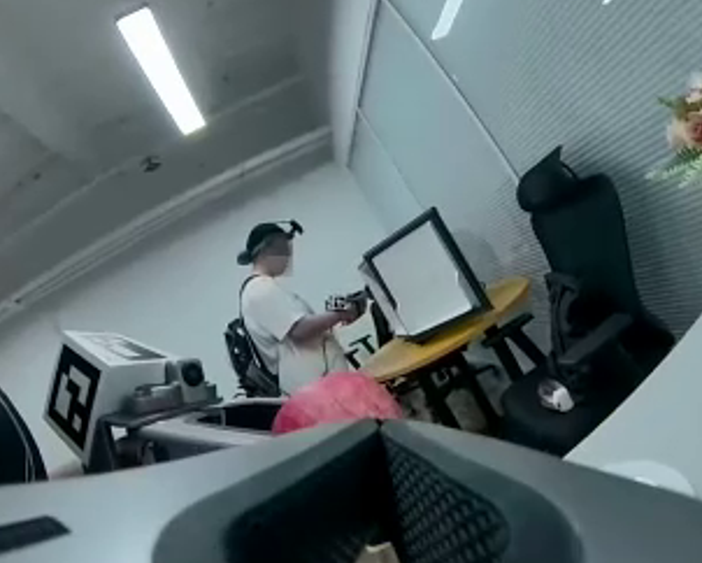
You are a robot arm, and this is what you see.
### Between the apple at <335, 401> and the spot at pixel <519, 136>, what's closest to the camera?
The apple at <335, 401>

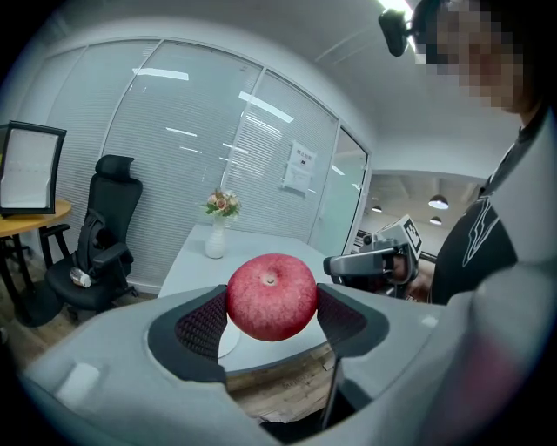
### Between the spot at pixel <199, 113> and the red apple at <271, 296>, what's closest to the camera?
The red apple at <271, 296>

